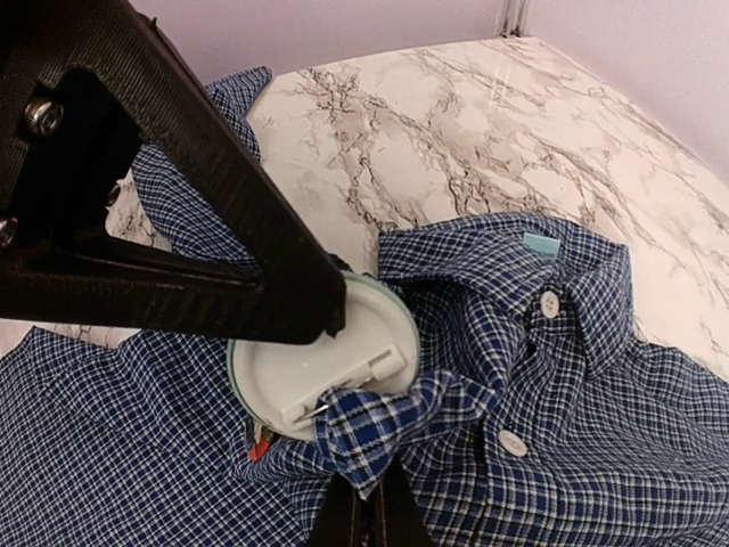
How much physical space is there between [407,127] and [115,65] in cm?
30.2

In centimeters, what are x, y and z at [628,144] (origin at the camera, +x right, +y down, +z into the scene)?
(27.9, -13.0, 32.0)

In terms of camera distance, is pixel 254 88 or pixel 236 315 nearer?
pixel 236 315

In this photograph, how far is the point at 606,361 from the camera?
0.553 feet

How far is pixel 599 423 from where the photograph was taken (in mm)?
153

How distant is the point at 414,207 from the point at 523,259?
0.378ft

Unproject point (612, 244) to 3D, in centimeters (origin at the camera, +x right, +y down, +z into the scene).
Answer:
(16.3, -1.7, 21.2)

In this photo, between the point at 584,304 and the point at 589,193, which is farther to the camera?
the point at 589,193

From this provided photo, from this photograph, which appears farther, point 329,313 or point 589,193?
point 589,193

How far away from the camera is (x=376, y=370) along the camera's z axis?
8.1 cm

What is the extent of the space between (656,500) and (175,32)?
1.707ft

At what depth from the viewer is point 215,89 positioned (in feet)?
1.161

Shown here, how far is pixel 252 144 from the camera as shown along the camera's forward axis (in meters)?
0.292

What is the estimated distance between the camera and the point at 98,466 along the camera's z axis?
0.158m

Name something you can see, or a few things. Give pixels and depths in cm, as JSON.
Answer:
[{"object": "brooch", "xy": [308, 370], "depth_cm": 7.9}, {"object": "garment", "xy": [591, 433], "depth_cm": 14.5}]

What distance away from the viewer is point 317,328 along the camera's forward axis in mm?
74

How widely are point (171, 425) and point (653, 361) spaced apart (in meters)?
0.262

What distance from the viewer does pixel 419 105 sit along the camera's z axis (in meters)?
0.343
